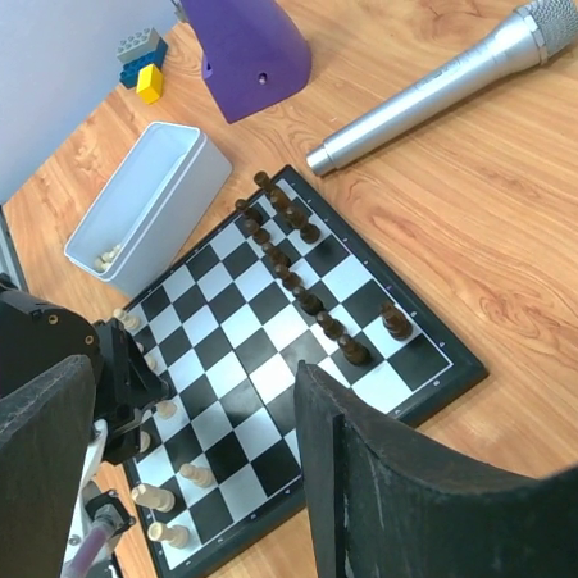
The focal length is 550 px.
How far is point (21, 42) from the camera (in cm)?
79.6
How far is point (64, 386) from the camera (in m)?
0.12
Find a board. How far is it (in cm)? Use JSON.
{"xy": [224, 332], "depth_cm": 49.0}
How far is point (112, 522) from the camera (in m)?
0.30
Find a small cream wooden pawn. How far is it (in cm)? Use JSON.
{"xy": [172, 535], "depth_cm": 41.3}
